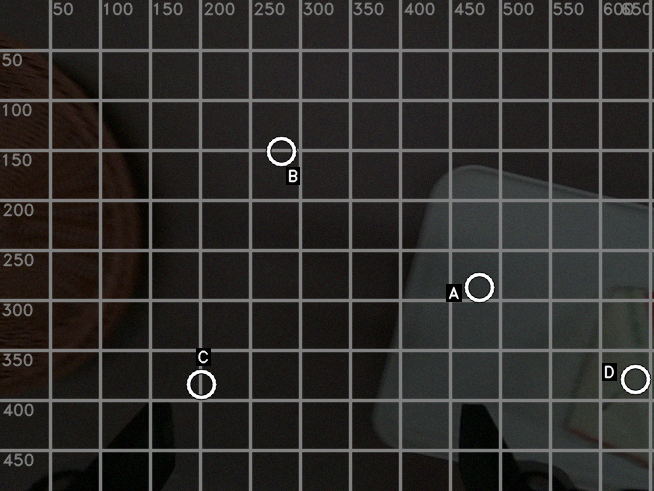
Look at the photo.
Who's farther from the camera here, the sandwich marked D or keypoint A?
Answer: keypoint A
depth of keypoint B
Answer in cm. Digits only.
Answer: 41.3
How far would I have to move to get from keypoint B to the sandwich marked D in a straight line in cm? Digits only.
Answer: 33.4
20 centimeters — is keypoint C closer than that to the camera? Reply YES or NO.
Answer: NO
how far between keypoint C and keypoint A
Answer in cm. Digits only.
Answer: 27.2
